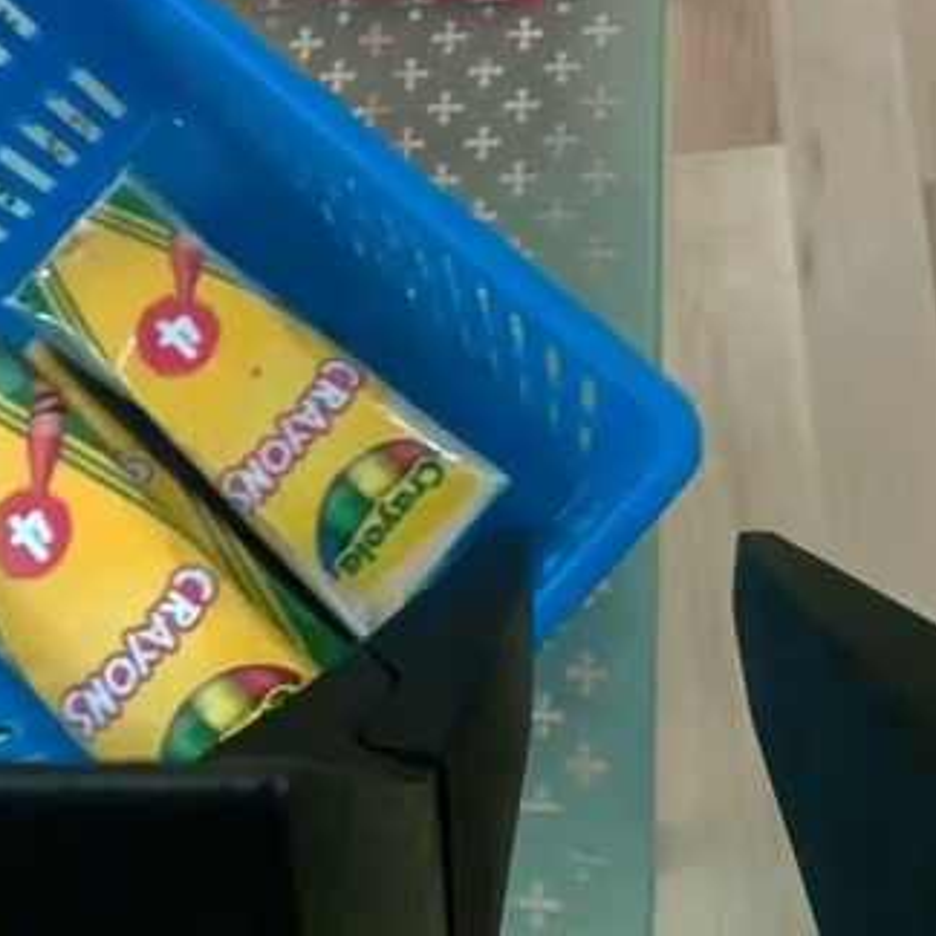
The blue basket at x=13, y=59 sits 25.7 cm from the gripper's fingertips.
